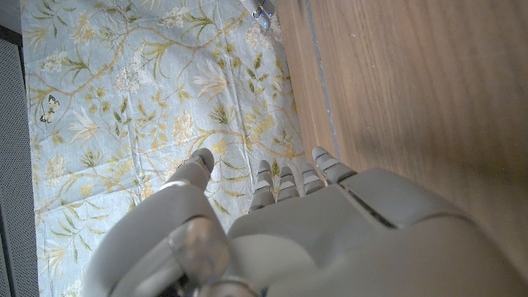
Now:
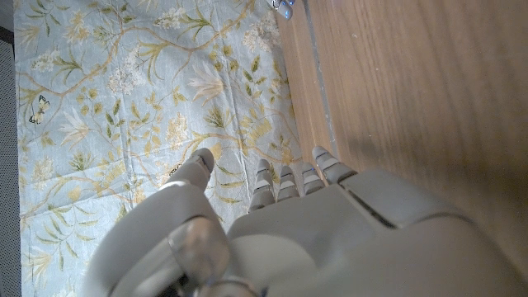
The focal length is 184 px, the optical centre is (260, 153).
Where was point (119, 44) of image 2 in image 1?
[124, 44]
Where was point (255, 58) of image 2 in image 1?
[257, 56]
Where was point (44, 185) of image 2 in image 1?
[56, 181]
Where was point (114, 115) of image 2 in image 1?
[121, 114]
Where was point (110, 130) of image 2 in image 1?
[118, 128]
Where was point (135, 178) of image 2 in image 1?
[143, 174]
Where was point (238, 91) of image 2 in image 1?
[242, 88]
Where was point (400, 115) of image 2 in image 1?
[394, 109]
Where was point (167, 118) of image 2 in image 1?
[173, 115]
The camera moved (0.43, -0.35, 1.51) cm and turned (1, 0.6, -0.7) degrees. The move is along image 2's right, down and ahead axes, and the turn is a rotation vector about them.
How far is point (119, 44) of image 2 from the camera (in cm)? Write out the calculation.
Same point in image 1: (124, 44)
Lens distortion: small, but non-square pixels can throw off triangulation
Depth by eye ≈ 56.7 cm
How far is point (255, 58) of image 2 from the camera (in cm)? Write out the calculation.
Same point in image 1: (257, 56)
Lens distortion: small, but non-square pixels can throw off triangulation
Depth by eye ≈ 52.9 cm
